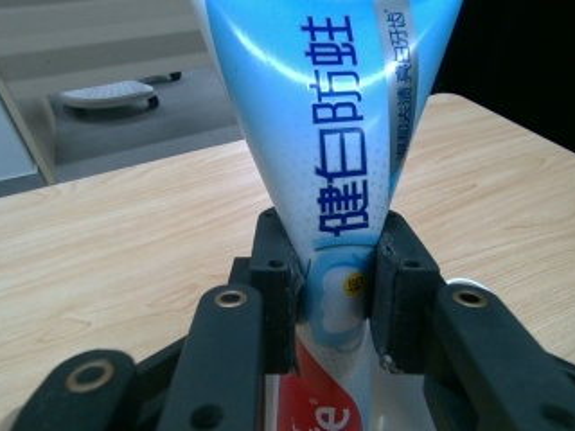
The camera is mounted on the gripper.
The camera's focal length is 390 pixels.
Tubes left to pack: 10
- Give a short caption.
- A black gripper holds a toothpaste tube above a light wood-grain table.
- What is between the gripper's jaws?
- A blue, white and red tube with Chinese writing is between the jaws.
- Range to the blue tube at (x=338, y=162)?
- 3.2 in
- Tell me the distance between the camera and the point at (x=53, y=76).
- 49.7 in
- is the camera less than 30 in away from the point at (x=516, y=87)
- No
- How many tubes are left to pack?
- There are 10 tubes left to pack.
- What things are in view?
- A tube, black gripper jaws, a wooden-looking table, grey floor
